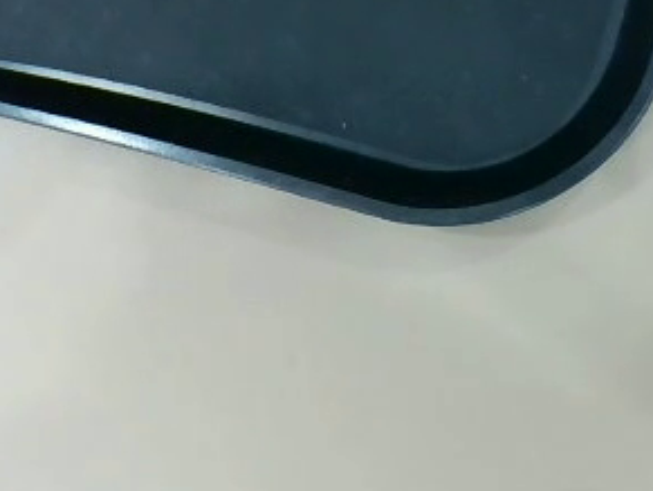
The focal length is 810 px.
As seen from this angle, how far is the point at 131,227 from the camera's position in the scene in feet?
0.809

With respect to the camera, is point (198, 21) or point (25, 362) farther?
point (25, 362)

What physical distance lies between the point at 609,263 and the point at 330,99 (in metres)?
0.087

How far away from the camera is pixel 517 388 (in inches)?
8.39

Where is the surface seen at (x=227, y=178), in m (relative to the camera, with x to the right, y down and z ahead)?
(-0.029, -0.020, 0.236)

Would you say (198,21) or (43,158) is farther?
(43,158)

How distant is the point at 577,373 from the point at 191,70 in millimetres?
139

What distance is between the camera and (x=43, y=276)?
25.8 cm

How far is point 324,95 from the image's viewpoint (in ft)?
0.729

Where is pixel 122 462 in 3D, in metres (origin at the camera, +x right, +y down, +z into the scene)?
(-0.068, 0.068, 0.253)

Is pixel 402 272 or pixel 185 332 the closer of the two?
pixel 402 272

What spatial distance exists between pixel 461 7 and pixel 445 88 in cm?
2.3

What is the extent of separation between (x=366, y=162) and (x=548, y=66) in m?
0.054

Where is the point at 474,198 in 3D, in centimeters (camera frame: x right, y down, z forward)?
(3.7, -1.2, 20.2)

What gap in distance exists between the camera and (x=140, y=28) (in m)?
0.239

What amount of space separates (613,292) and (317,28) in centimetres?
10.9

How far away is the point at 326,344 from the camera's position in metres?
0.229

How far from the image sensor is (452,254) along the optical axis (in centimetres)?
21.7

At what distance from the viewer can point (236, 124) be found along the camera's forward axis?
9.04 inches

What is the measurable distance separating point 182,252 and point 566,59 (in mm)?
122

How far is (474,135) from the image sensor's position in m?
0.210
